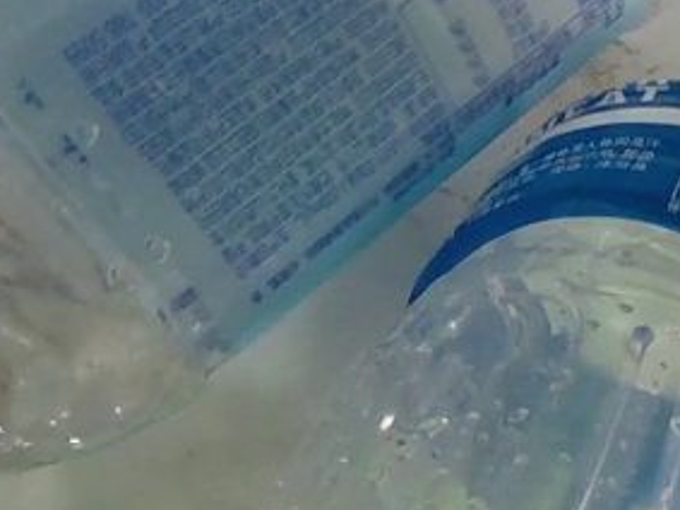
pixel (373, 227) z distance from camera: 11.6 centimetres
straight-line distance the pale blue label at pixel (183, 102) to pixel (130, 208): 1.2 centimetres
the pale blue label at pixel (183, 102) camera depth: 10.4 centimetres
distance from camera to pixel (546, 220): 11.5 centimetres
deeper of pixel (291, 390) and pixel (491, 275): pixel (291, 390)
pixel (529, 263) z-depth: 10.9 centimetres
pixel (130, 208) depth value: 10.3 centimetres
